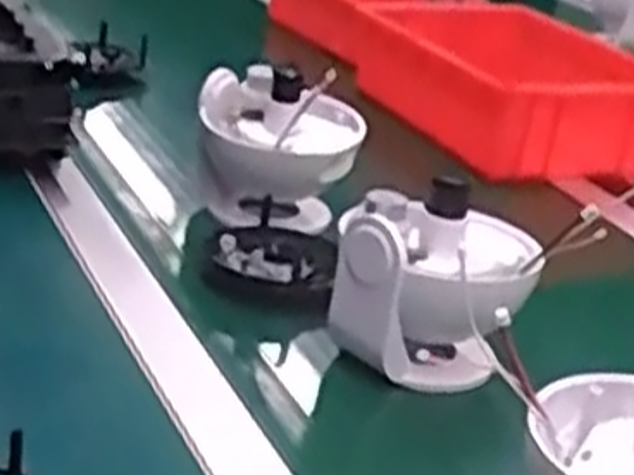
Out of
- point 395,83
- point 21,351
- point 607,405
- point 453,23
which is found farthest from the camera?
point 453,23

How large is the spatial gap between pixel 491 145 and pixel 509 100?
0.044m

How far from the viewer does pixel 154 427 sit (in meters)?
0.614

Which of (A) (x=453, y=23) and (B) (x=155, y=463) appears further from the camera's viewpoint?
(A) (x=453, y=23)

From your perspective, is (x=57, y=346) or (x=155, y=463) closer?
(x=155, y=463)

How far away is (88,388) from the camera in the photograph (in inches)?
25.12

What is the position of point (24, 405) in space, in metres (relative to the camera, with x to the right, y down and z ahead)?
(-0.147, 0.085, 0.607)

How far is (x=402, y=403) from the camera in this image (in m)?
0.711

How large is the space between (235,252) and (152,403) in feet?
0.536

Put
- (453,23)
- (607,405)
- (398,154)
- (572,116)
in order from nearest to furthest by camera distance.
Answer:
(607,405) → (398,154) → (572,116) → (453,23)

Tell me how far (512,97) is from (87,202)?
1.149ft

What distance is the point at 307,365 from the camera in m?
0.775

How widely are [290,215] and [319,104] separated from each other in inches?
3.36

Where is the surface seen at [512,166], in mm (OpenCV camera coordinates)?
(163, -59, 1031)

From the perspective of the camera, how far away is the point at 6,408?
603 mm

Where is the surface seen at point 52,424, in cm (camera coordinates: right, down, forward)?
(-13.1, 9.3, 59.6)

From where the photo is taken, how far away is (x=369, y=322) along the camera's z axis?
0.695 m

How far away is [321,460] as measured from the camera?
751mm

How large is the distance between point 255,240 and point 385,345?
171 millimetres

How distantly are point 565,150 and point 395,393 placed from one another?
1.314 feet

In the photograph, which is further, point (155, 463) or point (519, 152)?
point (519, 152)

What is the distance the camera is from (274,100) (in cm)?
85.0

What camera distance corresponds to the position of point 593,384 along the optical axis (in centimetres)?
56.4
